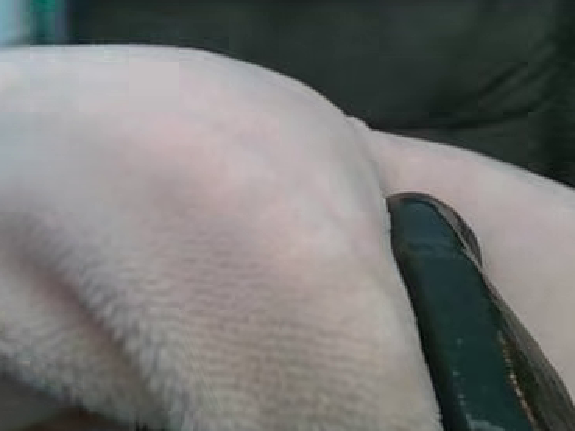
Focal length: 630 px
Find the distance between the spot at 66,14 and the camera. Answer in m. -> ~0.886 m
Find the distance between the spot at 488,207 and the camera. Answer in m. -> ~0.106 m
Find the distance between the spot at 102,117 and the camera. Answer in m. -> ~0.068 m
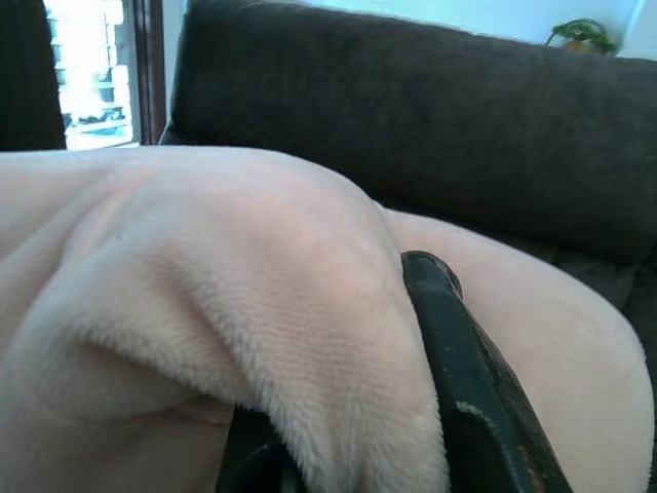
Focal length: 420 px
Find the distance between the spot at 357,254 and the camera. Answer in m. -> ~0.061 m
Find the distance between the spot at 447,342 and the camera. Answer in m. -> ~0.062 m
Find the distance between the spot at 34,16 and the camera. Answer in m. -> ~0.960 m
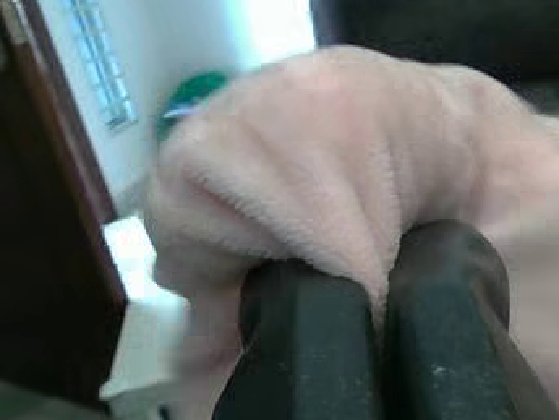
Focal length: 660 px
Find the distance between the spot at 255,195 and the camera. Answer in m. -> ~0.083 m
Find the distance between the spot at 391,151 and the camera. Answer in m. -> ~0.090 m
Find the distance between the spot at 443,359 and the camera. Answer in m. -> ~0.063 m
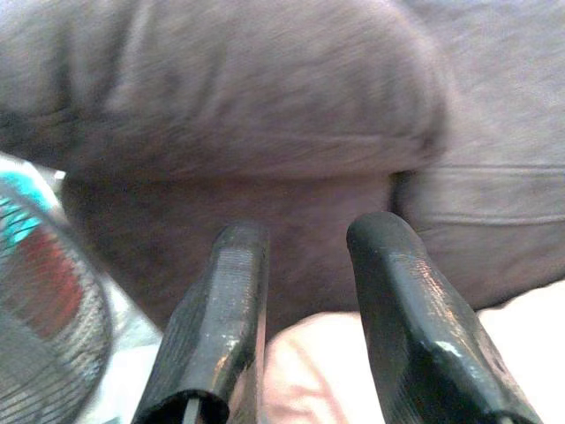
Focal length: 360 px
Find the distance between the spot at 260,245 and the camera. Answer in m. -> ~0.081 m
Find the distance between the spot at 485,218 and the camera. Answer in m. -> ~0.260 m
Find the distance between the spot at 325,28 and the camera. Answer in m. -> ~0.152 m
